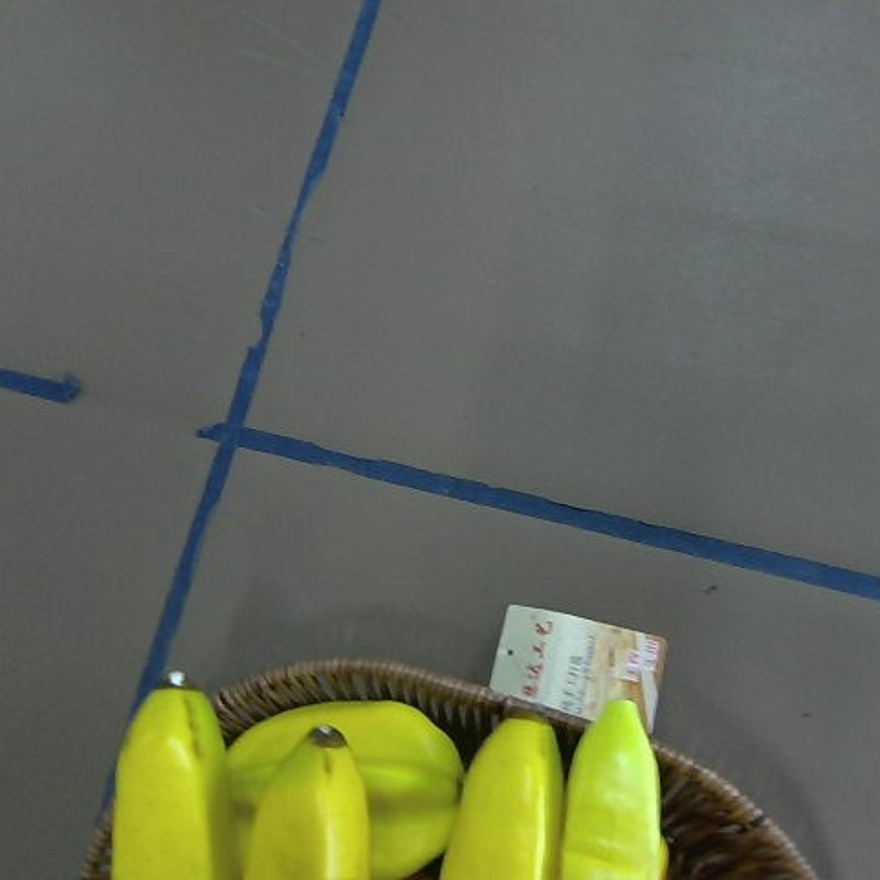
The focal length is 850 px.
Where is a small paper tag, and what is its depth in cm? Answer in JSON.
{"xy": [569, 664], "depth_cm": 37.1}
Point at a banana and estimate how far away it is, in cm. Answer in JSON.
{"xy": [175, 814], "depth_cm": 28.8}
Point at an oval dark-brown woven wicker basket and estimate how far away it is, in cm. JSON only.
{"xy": [719, 835], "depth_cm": 32.9}
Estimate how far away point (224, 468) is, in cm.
41.8
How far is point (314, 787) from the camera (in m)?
0.29
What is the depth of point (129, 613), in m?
0.41
